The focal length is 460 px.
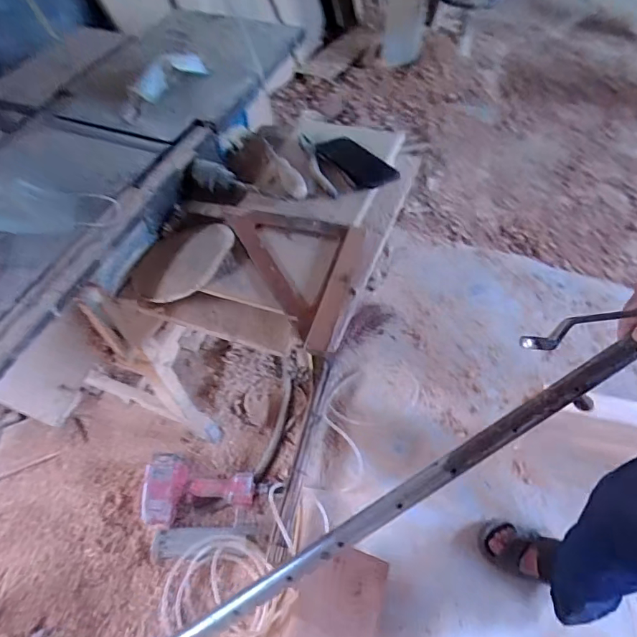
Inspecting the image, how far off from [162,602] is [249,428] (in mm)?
424

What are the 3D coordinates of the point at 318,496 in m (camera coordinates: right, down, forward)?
(0.001, 0.439, 1.138)

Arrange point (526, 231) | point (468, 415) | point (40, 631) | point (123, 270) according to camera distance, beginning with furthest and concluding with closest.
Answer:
point (526, 231) → point (468, 415) → point (40, 631) → point (123, 270)

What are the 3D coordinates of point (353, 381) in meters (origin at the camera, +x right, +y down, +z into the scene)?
(0.099, 0.178, 1.303)

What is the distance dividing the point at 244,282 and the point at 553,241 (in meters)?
1.429

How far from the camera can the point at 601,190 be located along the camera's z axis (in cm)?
184.4

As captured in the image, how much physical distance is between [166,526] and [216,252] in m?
0.705

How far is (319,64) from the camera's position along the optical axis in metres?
2.134

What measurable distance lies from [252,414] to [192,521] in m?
0.297

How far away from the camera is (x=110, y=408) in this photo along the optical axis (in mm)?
1260

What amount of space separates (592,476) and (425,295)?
0.673 m

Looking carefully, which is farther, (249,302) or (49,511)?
(49,511)

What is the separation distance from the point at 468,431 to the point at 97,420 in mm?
995

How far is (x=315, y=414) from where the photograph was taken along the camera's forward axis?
1256 millimetres

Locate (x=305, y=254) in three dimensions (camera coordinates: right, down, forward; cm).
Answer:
(-1.9, -9.5, 68.2)

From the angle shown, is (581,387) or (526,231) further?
(526,231)

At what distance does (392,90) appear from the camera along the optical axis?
75.93 inches

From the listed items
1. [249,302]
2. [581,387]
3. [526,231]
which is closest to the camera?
[581,387]

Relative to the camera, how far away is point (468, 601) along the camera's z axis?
1021mm

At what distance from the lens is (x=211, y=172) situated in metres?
0.769

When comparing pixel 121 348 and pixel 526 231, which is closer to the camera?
pixel 121 348

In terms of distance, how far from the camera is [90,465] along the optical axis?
3.773ft

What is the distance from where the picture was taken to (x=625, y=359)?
1.570 ft
